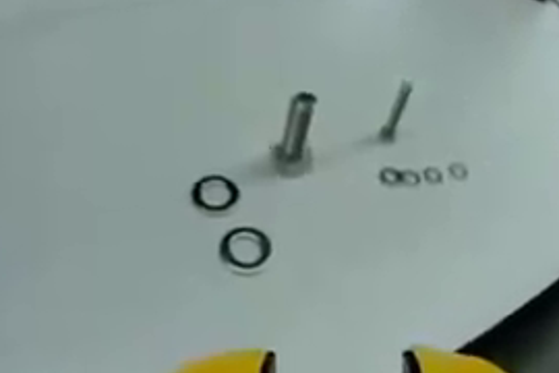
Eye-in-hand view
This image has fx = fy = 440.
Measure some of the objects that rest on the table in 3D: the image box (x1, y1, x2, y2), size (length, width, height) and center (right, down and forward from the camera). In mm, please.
1. large metal bolt: [271, 91, 317, 176], [30, 18, 65], [11, -40, 330] mm

